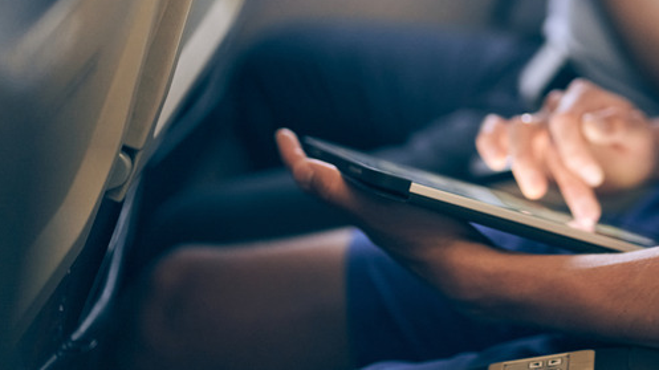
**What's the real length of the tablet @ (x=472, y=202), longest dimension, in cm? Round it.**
23 cm

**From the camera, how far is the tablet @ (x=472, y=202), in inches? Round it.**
30 in

